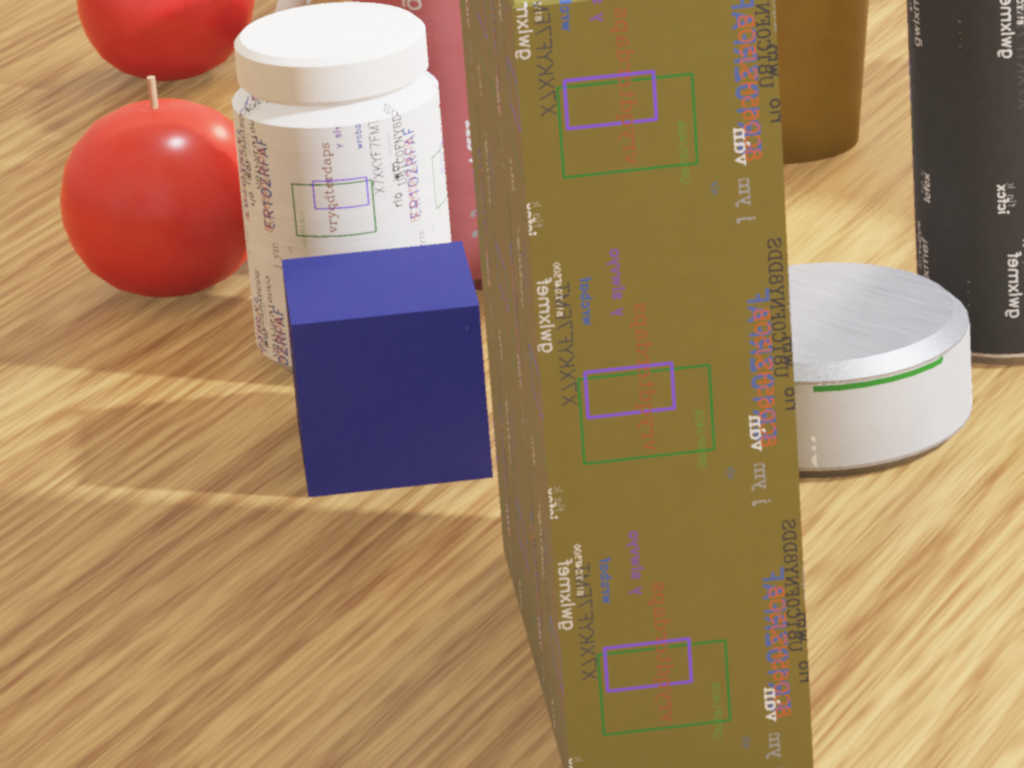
range point (961,351) to the jar located at (333,144):
19.5 centimetres
depth reading for the cube located at (387,368):
117.9 centimetres
the jar located at (333,144) distance from viewpoint:
123.4 centimetres
estimated 3D distance, the cube located at (387,368) to point (469,437):
3.2 centimetres
